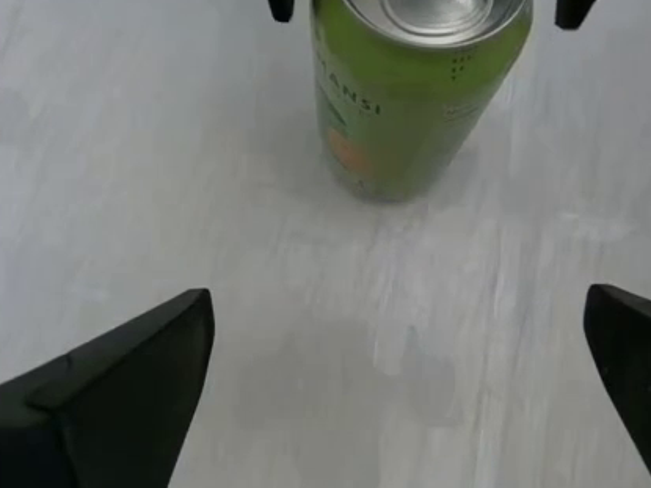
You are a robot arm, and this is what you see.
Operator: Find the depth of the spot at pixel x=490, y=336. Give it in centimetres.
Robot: Looks like 23.3 cm.
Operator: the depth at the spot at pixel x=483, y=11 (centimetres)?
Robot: I'd say 13.1 cm.
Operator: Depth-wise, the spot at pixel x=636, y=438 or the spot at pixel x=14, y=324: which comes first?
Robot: The spot at pixel x=636, y=438, I think.
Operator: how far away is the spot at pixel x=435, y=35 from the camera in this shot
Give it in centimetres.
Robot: Estimated at 13.0 cm.
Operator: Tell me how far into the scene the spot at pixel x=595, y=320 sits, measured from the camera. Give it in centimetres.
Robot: It's 10.1 cm away.
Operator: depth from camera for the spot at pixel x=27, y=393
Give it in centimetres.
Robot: It's roughly 6.5 cm from the lens.
